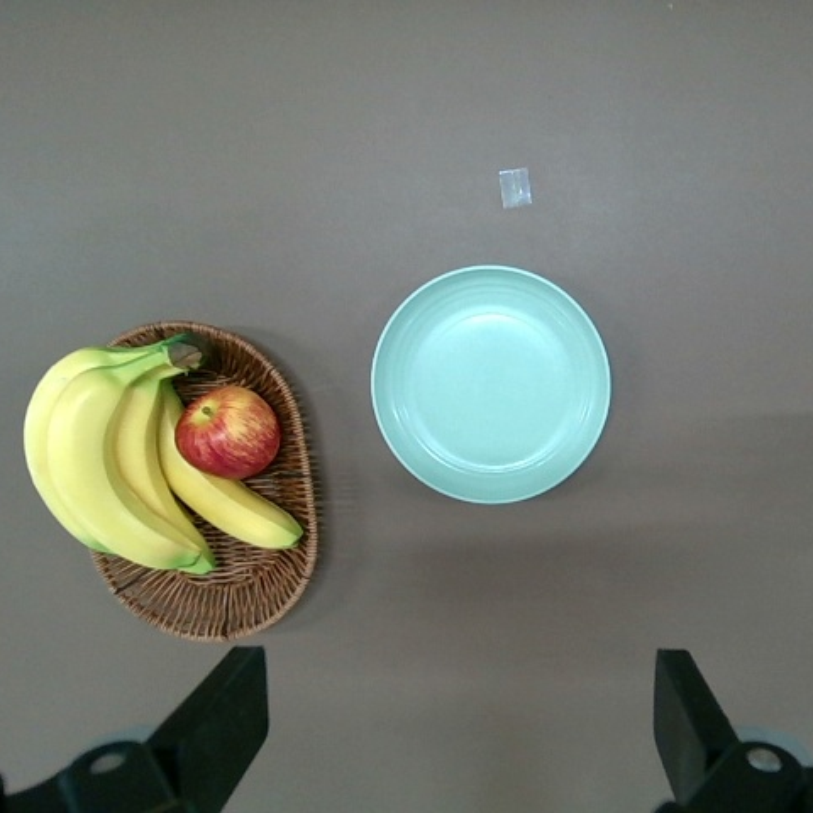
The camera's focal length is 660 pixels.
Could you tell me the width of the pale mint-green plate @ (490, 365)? 196mm
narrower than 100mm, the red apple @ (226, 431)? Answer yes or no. Yes
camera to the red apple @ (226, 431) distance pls 520mm
